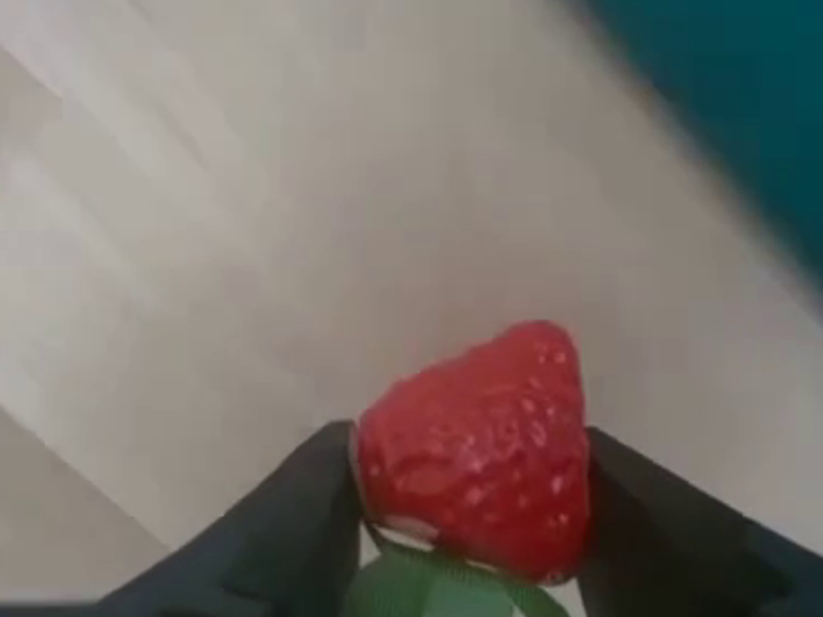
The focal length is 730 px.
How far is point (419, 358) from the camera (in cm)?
12.2
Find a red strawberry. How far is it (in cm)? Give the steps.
Pixel: (470, 445)
Edges: (357, 458), (587, 449)
Apparent span = sqrt((587 - 357)^2 + (458 - 449)^2) = 230 px
Real span: about 2.9 cm
Distance from the camera = focal length * real span / apparent span = 730 * 2.9 / 230 = 9.2 cm
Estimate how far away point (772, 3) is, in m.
0.10
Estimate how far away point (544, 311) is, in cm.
12.0
